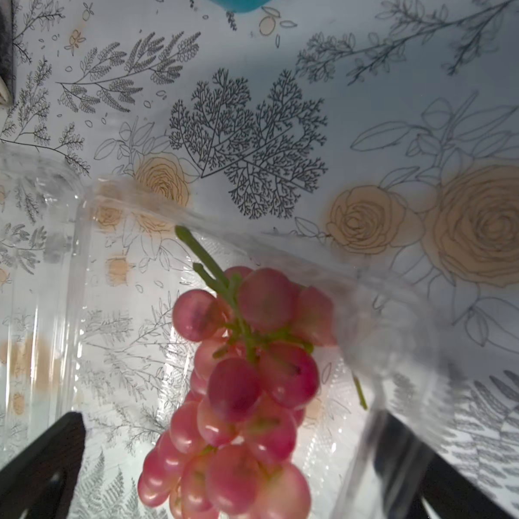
Operator: How far away from the viewer does the container seen at (73, 343) sit in metres? Roughly is fine. Answer in a sentence.
Robot: That's 0.21 m.
Operator: Which way is the container seen at (73, 343) from the gripper, left or right? Tell me briefly.
Robot: Left!
